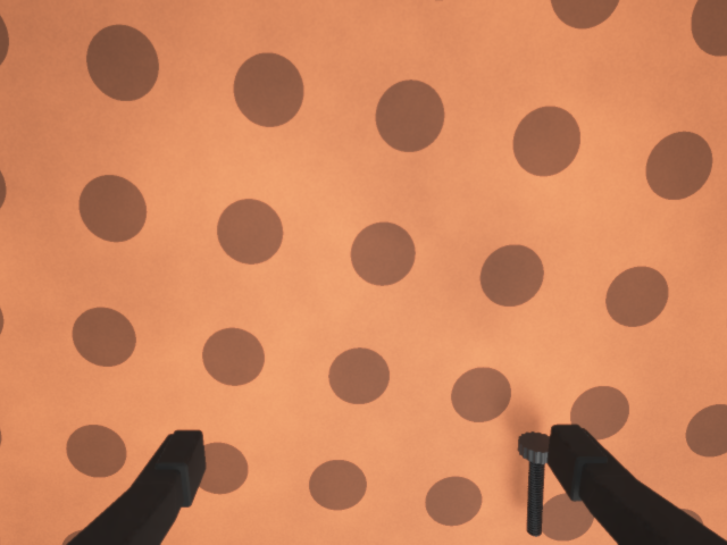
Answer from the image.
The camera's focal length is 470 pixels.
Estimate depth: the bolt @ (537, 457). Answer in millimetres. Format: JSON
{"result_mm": 151}
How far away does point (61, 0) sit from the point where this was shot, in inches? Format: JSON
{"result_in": 4.9}
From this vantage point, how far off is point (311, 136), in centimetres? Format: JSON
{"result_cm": 13.6}
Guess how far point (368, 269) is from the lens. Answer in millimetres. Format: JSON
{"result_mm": 145}
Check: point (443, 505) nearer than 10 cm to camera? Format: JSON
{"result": false}
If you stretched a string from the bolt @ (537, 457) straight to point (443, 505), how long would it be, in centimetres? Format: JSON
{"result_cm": 3.9}
